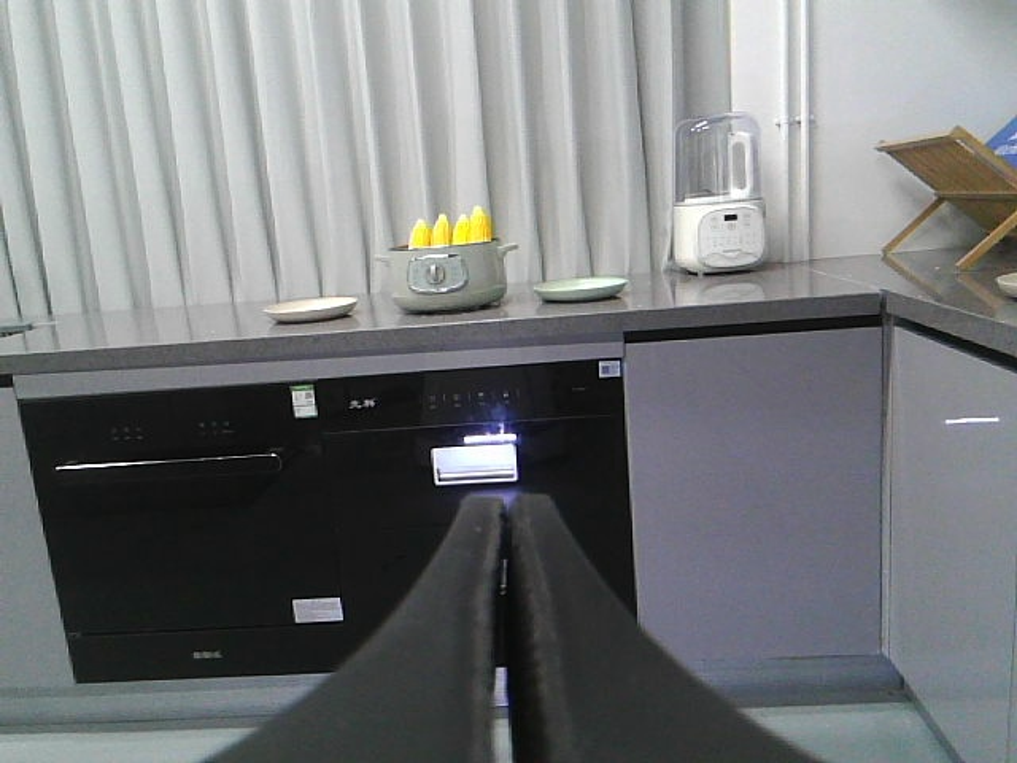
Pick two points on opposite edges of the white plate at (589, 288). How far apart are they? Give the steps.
Physical size: about 17.7 cm
Endpoints: (538, 293), (625, 285)
Size in pixels = sqrt((625 - 538)^2 + (293 - 285)^2) = 87 px
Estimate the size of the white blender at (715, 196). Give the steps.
Physical size: about 35.7 cm
Endpoints: (715, 116), (715, 271)
Size in pixels = 271 - 116 = 155 px
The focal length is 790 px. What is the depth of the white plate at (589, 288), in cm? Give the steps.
Depth = focal length * physical size / size in pixels = 790 * 17.7 / 87 = 160.7 cm
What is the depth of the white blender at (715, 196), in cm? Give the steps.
Depth = focal length * physical size / size in pixels = 790 * 35.7 / 155 = 182.0 cm
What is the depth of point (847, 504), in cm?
150.4
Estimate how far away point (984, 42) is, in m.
1.889
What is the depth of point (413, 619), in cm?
8.3
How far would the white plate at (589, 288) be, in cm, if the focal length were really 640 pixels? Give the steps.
Depth = focal length * physical size / size in pixels = 640 * 17.7 / 87 = 130.2 cm
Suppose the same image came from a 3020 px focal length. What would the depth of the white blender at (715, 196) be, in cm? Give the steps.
Depth = focal length * physical size / size in pixels = 3020 * 35.7 / 155 = 695.6 cm
